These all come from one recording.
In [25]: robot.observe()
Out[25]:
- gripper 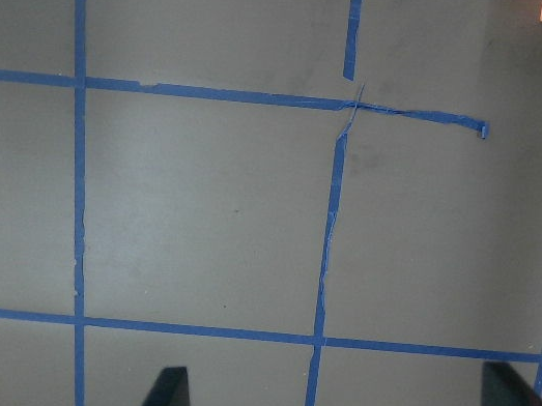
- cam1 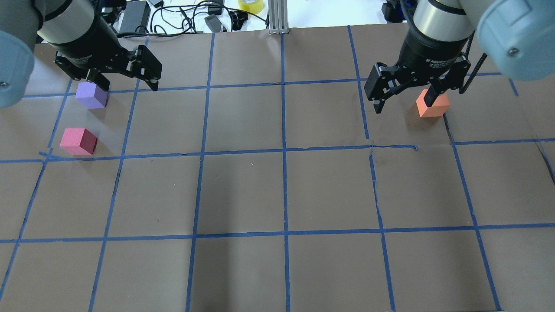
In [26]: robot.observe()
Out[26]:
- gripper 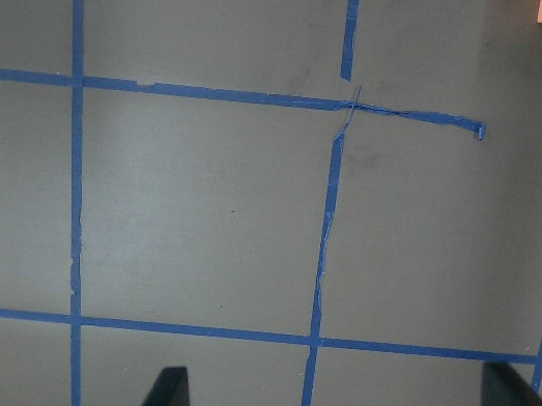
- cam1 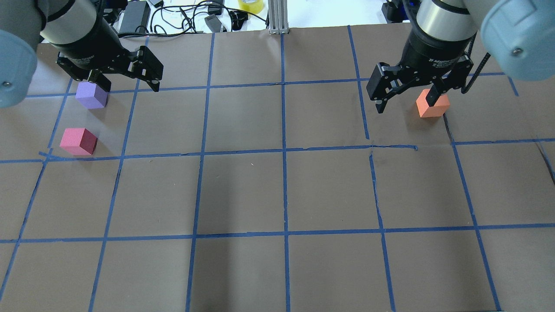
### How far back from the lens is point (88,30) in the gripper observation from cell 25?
about 44.1 centimetres

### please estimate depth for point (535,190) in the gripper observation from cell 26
about 45.0 centimetres

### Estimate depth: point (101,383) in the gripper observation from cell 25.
about 51.8 centimetres

